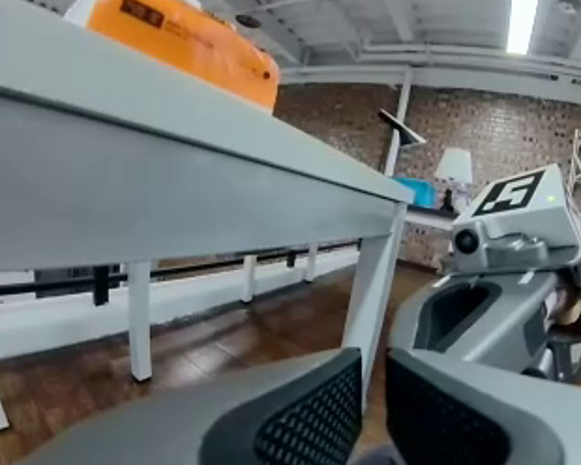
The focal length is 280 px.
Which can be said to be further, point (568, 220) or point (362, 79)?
point (362, 79)

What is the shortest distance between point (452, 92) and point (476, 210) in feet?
12.39

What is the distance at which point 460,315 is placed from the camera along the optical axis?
0.16m

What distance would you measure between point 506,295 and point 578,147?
3898 millimetres

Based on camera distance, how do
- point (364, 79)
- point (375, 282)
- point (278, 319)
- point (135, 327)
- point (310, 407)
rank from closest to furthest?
point (310, 407) < point (375, 282) < point (135, 327) < point (278, 319) < point (364, 79)

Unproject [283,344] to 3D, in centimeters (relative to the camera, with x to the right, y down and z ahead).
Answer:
(-4.7, 55.1, 139.2)

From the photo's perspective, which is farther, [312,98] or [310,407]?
[312,98]

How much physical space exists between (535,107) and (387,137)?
1.98 m

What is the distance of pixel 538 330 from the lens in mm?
103

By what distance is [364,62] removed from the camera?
3.38 meters

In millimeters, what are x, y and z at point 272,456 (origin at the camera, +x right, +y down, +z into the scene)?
(-8, 63, 71)

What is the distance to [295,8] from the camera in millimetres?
2960

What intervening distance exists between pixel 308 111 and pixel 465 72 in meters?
2.31

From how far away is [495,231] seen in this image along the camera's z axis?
15.5 centimetres

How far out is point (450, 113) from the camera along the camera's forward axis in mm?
2962

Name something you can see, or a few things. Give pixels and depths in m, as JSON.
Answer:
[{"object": "pack", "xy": [178, 42], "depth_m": 0.169}]

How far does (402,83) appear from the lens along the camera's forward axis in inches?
127.95

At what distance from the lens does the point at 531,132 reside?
8.050ft
